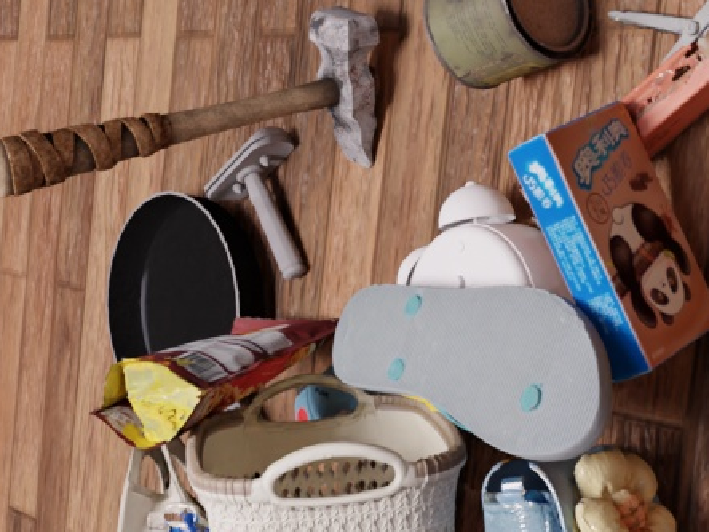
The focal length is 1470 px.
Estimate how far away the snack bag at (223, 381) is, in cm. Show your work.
Edges: (95, 414), (335, 332)
True size across the line of sight ≈ 18.7 cm
Size in the image = √((335 - 95)² + (414 - 332)²) = 254 px
Distance from the camera = focal length × true size / size in the image = 1470 × 18.7 / 254 = 108.2 cm
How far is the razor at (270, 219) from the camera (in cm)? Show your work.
Edges: (282, 127), (282, 279)
True size across the line of sight ≈ 12.5 cm
Size in the image = 279 - 127 = 152 px
Distance from the camera = focal length × true size / size in the image = 1470 × 12.5 / 152 = 120.9 cm
